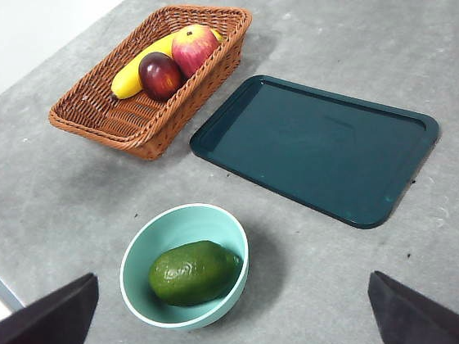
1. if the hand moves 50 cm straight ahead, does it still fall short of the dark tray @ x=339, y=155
no
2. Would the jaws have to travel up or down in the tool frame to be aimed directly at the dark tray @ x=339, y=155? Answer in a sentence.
In the tool frame, pointing straight at the dark tray @ x=339, y=155 requires the gripper to move down.
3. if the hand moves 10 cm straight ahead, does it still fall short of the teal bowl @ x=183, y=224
yes
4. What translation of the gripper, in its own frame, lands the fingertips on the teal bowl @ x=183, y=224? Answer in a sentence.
It's 5.1 cm left, 9.2 cm down and 23.5 cm forward.
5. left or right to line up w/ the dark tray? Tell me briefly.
Easy: right.
